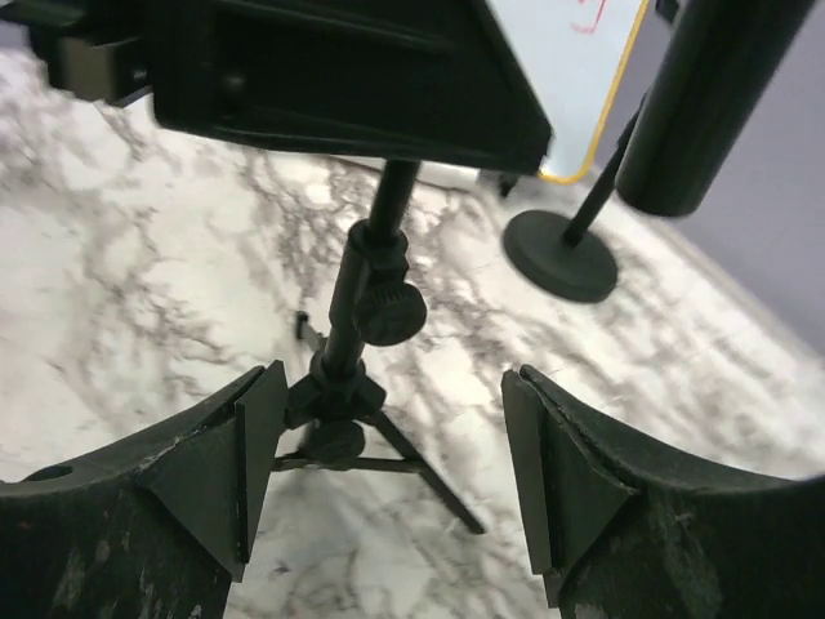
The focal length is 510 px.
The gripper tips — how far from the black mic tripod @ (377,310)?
22 millimeters.
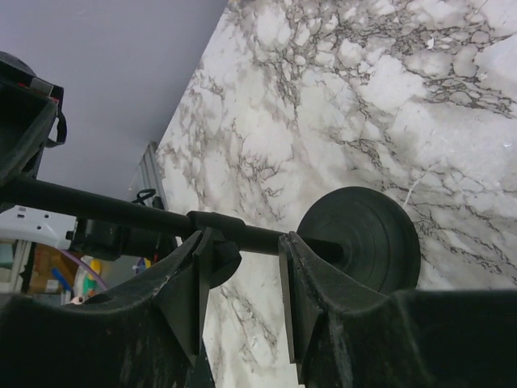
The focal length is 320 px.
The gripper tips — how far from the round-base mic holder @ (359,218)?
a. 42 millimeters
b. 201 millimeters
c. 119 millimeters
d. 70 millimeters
c
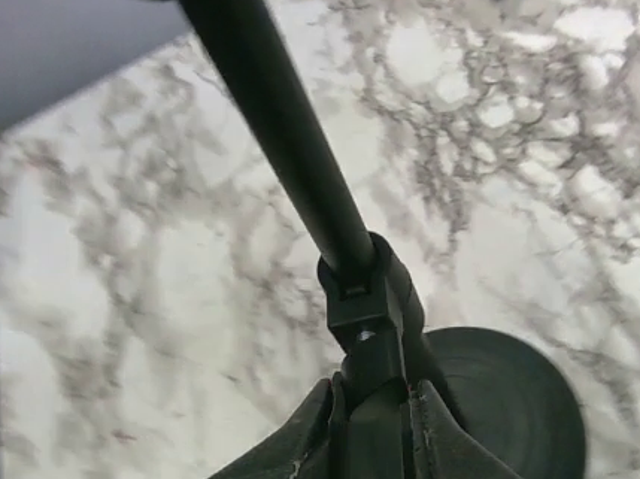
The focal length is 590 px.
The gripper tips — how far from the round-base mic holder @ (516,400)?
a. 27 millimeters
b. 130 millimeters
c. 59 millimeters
b
